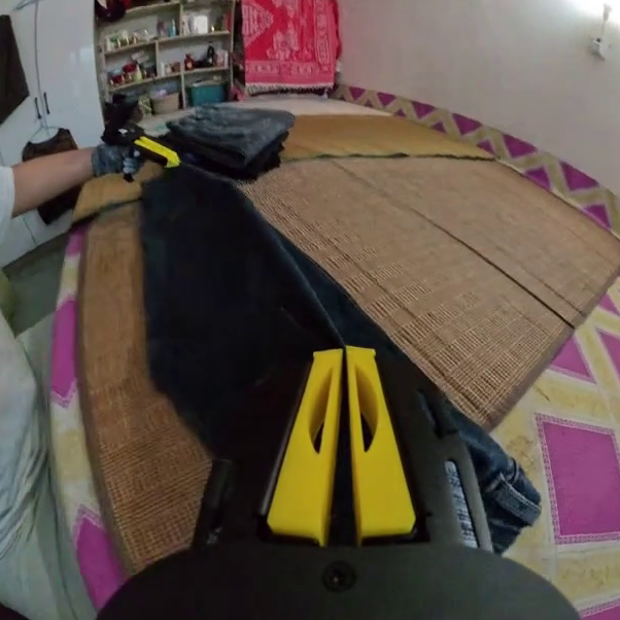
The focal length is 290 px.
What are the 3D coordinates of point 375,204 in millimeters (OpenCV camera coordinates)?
(176, -299, 779)

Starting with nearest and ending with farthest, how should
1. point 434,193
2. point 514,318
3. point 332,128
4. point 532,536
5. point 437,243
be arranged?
point 532,536 < point 514,318 < point 437,243 < point 434,193 < point 332,128

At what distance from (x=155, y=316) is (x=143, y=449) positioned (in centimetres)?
19.9

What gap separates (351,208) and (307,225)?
6.15 inches

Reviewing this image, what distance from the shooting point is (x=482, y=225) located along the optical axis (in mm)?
767

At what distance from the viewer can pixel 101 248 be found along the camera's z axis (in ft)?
1.997

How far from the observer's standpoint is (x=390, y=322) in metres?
0.448

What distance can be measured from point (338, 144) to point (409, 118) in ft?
5.106

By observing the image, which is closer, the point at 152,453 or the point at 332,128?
the point at 152,453

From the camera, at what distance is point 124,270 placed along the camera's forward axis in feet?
1.780

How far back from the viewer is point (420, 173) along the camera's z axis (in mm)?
1049

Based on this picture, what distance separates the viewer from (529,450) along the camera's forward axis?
29.6cm

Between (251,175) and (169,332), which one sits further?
(251,175)

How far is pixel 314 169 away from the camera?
95.5cm

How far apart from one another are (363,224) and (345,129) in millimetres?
1173

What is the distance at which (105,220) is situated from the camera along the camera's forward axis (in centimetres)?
70.8

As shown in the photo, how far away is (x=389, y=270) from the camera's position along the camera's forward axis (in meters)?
0.553

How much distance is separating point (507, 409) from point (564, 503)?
16.6 cm

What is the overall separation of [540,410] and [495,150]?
6.736 feet

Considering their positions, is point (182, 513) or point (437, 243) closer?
point (182, 513)

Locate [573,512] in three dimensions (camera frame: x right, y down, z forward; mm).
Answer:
(353, 265, 220)

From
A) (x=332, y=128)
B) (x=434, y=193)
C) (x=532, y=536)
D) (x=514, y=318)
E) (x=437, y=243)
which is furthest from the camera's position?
(x=332, y=128)

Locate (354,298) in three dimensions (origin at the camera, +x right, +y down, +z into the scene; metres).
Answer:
(0.075, -0.021, 0.488)
